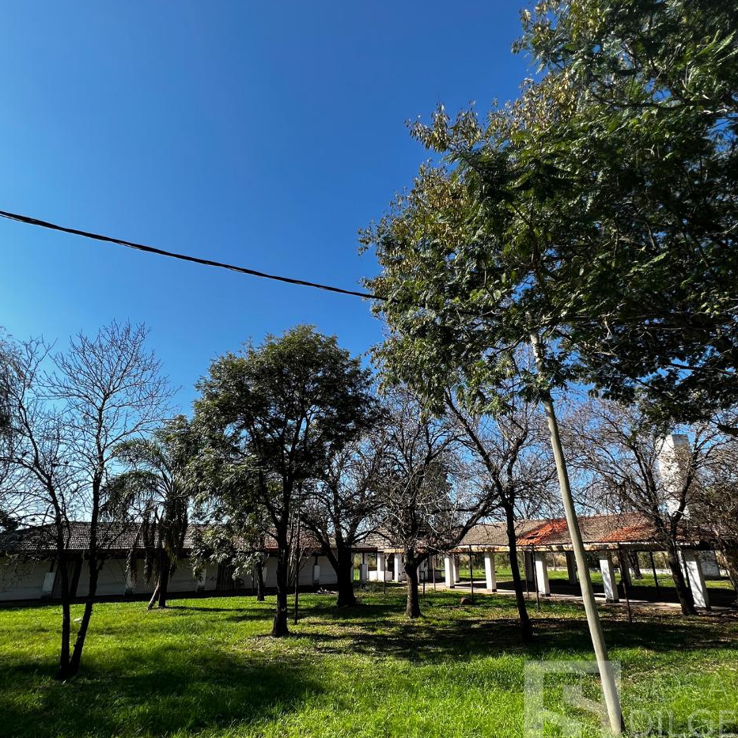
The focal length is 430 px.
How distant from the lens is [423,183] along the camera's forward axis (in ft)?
29.9

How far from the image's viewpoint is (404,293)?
760 centimetres

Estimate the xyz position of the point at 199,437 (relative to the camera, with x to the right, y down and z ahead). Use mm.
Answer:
(-5728, 2380, 14755)

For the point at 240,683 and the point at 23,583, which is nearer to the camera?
the point at 240,683

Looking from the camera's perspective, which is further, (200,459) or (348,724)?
(200,459)

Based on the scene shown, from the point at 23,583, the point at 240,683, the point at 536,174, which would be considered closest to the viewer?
the point at 536,174

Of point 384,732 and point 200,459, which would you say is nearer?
point 384,732

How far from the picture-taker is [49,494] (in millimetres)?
9125

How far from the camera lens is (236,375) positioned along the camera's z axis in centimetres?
1419

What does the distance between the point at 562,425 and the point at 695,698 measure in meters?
11.0

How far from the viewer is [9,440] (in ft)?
31.7

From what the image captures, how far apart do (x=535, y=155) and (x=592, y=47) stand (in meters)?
1.44

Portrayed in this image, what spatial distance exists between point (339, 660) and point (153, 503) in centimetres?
1191

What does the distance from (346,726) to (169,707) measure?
3.16 meters

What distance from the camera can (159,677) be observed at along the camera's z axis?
892cm

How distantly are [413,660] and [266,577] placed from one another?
2536 cm

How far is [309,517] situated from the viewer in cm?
1923

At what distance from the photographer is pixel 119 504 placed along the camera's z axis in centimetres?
1240

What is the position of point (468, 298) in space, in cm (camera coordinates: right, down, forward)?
(173, -120, 737)

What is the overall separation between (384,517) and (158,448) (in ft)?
34.8

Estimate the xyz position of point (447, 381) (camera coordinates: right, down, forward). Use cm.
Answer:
(152, 26, 814)

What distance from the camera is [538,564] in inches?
968

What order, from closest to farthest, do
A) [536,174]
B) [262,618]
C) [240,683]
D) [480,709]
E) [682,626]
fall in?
[536,174]
[480,709]
[240,683]
[682,626]
[262,618]
